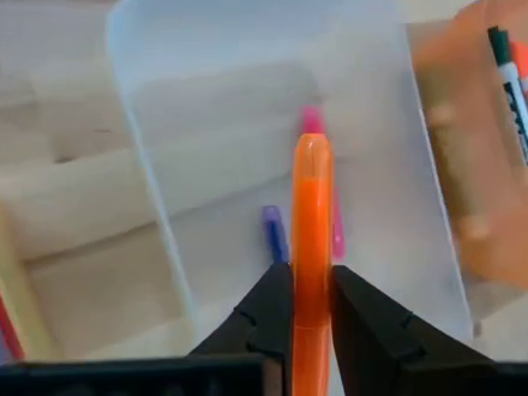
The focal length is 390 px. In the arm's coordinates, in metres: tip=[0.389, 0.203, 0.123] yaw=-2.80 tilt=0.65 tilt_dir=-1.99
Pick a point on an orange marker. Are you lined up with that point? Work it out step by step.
Orange marker: at (313, 157)
Where the gripper would land if it went straight down: (206, 269)
Error right in the picture ≈ -0.007 m, after correcting for the viewing angle (in raw pixels, the point is right of the landing spot)
Error up in the picture ≈ 0.032 m
Picture right, in the arm's axes = (cos(yaw), sin(yaw)) = (cos(-2.80), sin(-2.80)) = (-0.942, -0.335)
Picture up, in the arm's axes = (-sin(yaw), cos(yaw)) = (0.335, -0.942)
Move = error right · picture right + error up · picture up = -0.007 · (-0.942, -0.335) + 0.032 · (0.335, -0.942) = (0.017, -0.028) m
Goal = tip + move = (0.389, 0.203) + (0.017, -0.028) = (0.406, 0.175) m
Length of the move = √(0.017² + (-0.028)²) = 0.033 m
Lined up (within 0.02 m)? 0.033 ≥ 0.02, so no
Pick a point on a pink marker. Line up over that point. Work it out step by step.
Pink marker: at (310, 113)
Where the gripper would land if it went straight down: (206, 269)
Error right in the picture ≈ 0.057 m
Error up in the picture ≈ 0.090 m
Picture right, in the arm's axes = (cos(yaw), sin(yaw)) = (cos(-2.80), sin(-2.80)) = (-0.942, -0.335)
Picture up, in the arm's axes = (-sin(yaw), cos(yaw)) = (0.335, -0.942)
Move = error right · picture right + error up · picture up = 0.057 · (-0.942, -0.335) + 0.090 · (0.335, -0.942) = (-0.024, -0.104) m
Goal = tip + move = (0.389, 0.203) + (-0.024, -0.104) = (0.365, 0.099) m
Length of the move = √((-0.024)² + (-0.104)²) = 0.107 m
Lined up before the move (within 0.02 m)? 0.107 ≥ 0.02, so no
